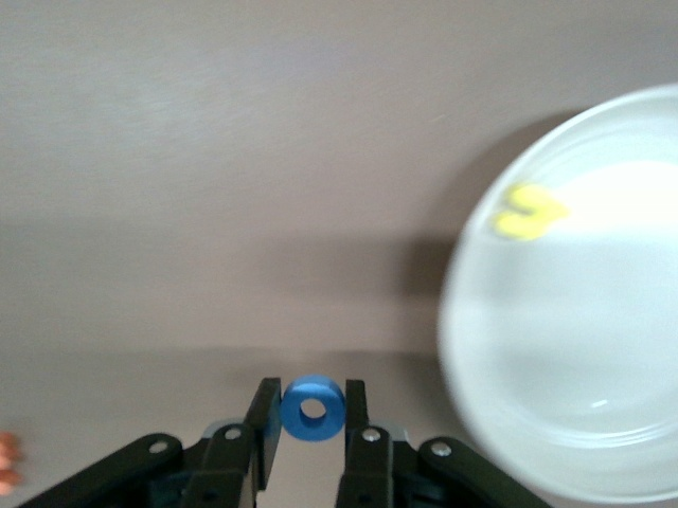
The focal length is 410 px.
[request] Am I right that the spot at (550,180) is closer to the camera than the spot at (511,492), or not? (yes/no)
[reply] no
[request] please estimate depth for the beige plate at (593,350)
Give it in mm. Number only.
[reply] 211
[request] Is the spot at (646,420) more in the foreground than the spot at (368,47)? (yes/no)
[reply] no
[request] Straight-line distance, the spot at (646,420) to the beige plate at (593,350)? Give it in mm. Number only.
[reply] 52
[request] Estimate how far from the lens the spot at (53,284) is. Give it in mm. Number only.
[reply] 202
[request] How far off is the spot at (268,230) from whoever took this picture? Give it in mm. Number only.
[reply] 201
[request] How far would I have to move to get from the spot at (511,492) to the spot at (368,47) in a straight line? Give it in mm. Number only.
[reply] 180
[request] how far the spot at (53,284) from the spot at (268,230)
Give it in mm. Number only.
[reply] 111
